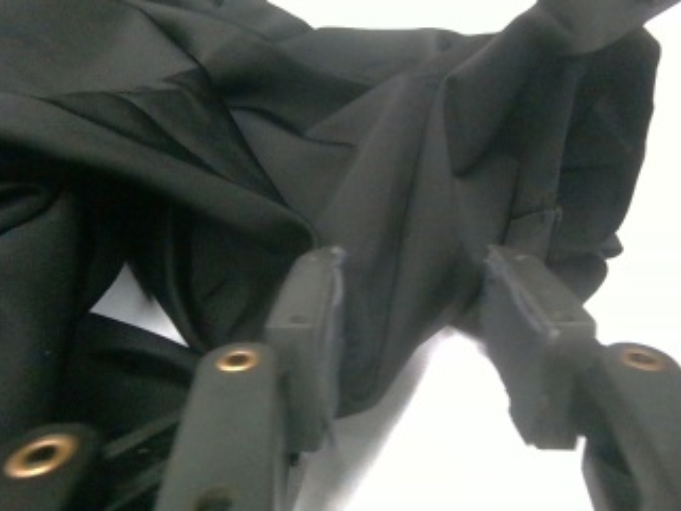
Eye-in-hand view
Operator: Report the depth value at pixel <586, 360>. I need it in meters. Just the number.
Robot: 0.065
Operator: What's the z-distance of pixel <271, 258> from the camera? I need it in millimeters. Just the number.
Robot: 102
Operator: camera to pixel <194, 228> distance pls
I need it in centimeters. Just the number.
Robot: 10.3
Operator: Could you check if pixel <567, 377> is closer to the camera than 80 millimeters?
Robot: yes
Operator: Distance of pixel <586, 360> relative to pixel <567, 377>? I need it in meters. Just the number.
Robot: 0.004
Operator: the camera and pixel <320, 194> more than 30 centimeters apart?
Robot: no
